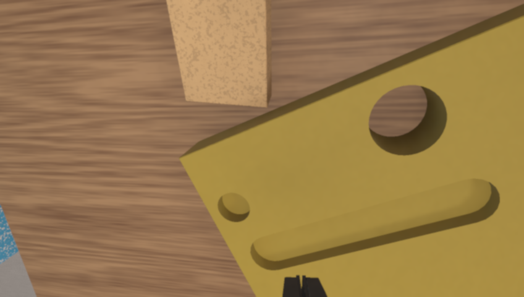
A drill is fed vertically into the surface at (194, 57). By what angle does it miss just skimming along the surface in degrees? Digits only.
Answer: 73
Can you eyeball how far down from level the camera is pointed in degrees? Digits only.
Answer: 67
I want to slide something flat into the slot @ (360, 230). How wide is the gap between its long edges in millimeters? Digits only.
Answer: 26
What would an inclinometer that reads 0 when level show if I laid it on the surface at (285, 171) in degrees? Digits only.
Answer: 0
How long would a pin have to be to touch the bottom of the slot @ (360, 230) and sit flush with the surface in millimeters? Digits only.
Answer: 9
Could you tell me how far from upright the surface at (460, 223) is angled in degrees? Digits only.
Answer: 1
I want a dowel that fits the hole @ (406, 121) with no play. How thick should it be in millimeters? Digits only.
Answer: 36
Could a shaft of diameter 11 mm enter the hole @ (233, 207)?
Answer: yes
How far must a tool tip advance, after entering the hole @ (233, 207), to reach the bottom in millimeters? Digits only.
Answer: 9
